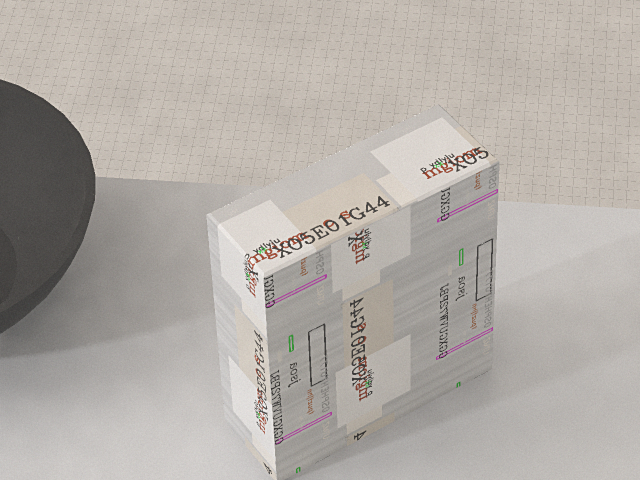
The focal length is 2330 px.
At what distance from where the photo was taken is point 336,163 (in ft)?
2.08

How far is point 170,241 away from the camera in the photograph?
0.74 metres

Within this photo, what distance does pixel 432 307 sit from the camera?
65.7 centimetres

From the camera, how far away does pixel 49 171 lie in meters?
0.73

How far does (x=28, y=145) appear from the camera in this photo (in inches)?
28.96

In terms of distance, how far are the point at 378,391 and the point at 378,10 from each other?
1283 mm

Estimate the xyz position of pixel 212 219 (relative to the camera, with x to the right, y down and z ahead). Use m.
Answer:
(-0.029, -0.005, 0.620)

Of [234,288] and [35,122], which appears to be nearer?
[234,288]

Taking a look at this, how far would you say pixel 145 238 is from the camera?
0.74 m

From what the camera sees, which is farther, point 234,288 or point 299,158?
point 299,158

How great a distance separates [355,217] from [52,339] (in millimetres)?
133

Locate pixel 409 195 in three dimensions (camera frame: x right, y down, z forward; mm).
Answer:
(24, -12, 624)

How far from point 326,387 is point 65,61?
127.5 centimetres

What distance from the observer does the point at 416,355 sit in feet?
2.19

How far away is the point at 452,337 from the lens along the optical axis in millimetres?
672

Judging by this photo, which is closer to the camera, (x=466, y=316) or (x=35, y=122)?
(x=466, y=316)

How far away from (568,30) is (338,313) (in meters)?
1.30
